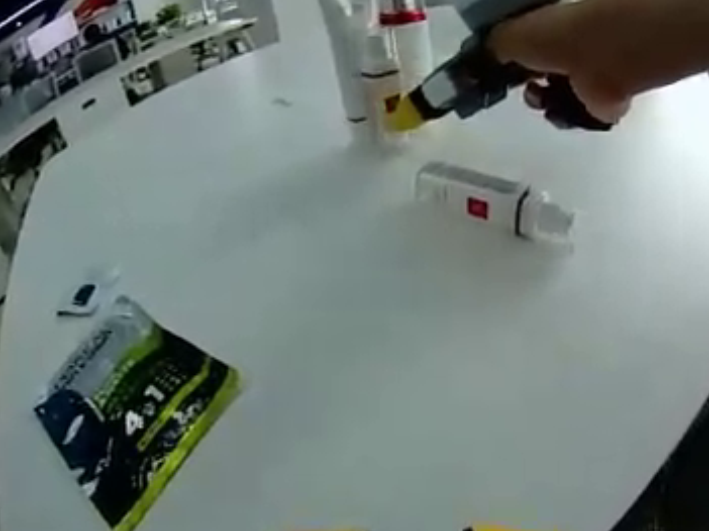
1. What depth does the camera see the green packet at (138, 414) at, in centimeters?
22.1 centimeters
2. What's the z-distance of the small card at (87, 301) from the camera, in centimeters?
32.4 centimeters
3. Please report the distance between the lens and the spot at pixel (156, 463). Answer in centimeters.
19.6 centimeters
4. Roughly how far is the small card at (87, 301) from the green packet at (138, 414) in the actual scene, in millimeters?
159 millimeters
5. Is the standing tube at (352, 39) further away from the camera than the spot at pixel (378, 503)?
yes
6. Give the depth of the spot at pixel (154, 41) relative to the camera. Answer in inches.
156.3 inches
